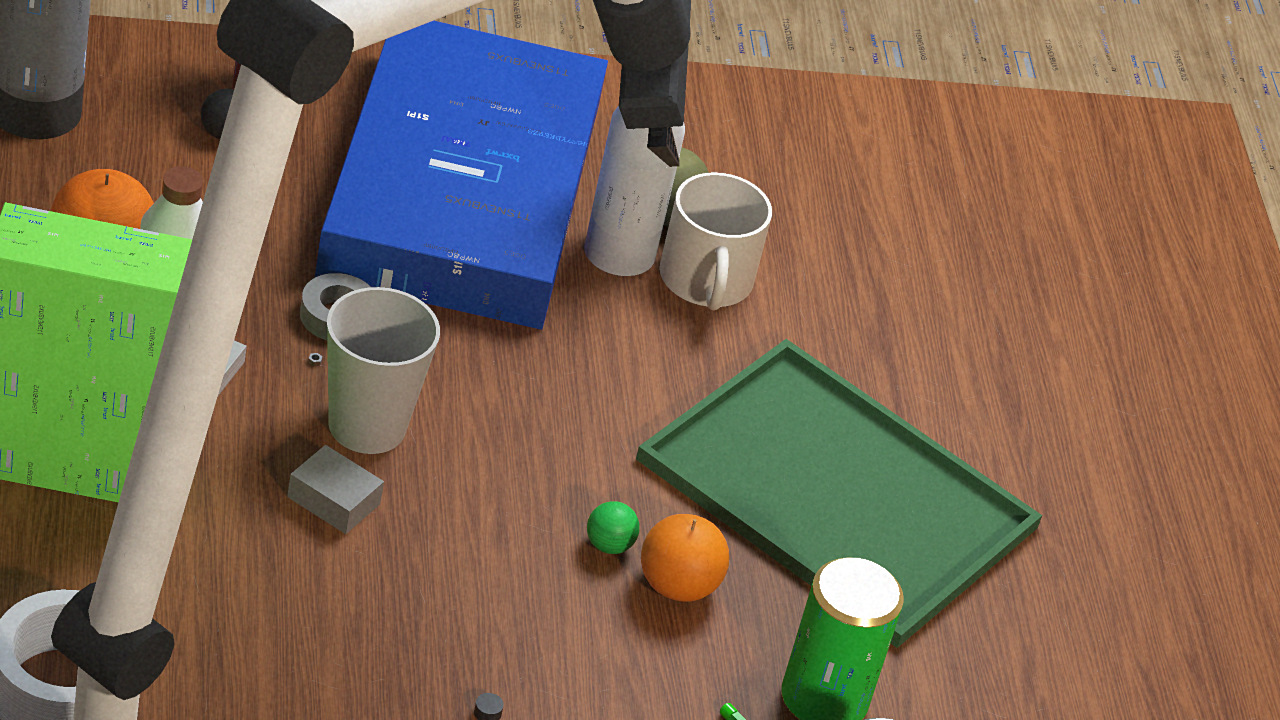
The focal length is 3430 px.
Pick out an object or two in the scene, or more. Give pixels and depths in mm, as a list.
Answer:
- block (335,489): 2560 mm
- cap (488,707): 2449 mm

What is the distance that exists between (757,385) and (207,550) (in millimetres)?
485

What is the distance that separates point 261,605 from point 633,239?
1.608ft

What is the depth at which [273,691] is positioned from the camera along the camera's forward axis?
2441mm

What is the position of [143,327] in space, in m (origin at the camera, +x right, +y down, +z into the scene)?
(-0.350, -0.023, 2.424)

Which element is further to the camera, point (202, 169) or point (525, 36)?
point (525, 36)

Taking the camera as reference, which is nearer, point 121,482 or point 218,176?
point 218,176

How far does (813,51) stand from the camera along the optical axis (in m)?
4.120

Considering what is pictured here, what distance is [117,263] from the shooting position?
2.410m

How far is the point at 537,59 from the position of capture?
9.607 ft

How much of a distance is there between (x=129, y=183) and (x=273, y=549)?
34.4 centimetres

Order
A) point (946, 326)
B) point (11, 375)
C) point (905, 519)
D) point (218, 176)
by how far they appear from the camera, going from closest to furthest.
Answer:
point (218, 176)
point (11, 375)
point (905, 519)
point (946, 326)

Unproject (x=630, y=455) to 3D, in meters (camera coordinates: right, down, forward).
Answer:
(-0.007, 0.074, 2.675)

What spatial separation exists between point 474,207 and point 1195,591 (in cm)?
65.0

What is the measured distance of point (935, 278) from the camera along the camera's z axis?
2.891m

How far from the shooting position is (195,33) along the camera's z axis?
9.706 ft

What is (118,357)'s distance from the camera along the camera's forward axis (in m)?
2.446

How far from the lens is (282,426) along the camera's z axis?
263.3cm
